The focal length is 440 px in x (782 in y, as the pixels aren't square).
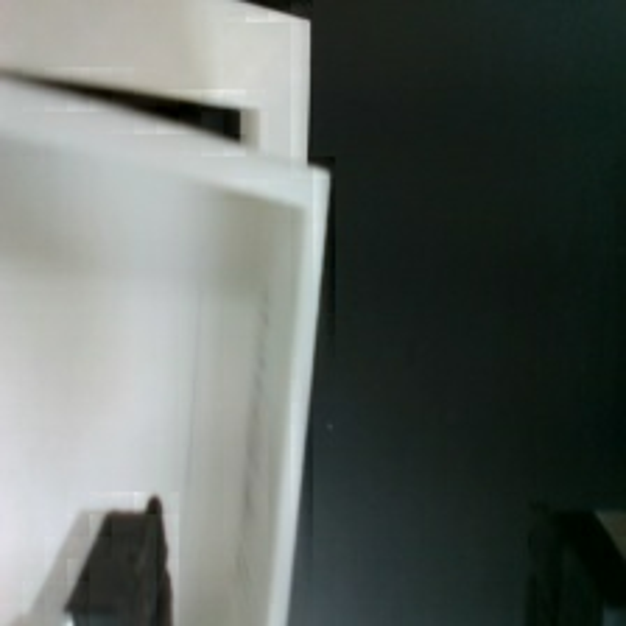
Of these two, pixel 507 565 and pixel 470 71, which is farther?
pixel 507 565

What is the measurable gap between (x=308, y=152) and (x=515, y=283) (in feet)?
0.458

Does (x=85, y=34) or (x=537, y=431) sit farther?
(x=537, y=431)

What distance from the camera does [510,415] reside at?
0.272 m

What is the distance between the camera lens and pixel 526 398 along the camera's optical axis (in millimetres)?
276

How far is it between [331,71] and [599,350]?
223 millimetres

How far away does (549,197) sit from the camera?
0.868 ft

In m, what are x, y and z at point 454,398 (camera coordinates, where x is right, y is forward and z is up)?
(0.078, 0.253, -0.029)

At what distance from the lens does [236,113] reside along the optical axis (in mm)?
163

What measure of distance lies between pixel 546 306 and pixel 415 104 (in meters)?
0.121

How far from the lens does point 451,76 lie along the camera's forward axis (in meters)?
0.227

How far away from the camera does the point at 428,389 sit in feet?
0.802

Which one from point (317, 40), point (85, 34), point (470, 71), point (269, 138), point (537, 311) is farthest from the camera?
point (537, 311)

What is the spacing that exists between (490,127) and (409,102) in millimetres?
54

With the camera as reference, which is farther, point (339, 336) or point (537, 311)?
point (537, 311)

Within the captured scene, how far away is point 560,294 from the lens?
0.278m

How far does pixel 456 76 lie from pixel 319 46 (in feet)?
0.255

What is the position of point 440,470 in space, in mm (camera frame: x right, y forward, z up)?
(71, 255, -53)

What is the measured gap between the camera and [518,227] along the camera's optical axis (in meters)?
0.258

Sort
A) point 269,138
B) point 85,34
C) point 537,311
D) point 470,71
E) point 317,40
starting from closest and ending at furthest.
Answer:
point 85,34 < point 269,138 < point 317,40 < point 470,71 < point 537,311

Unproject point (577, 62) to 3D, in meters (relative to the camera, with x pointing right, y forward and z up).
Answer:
(0.153, 0.261, 0.082)

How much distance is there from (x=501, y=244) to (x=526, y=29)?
0.220 ft

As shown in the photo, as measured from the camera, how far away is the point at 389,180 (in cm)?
21.9
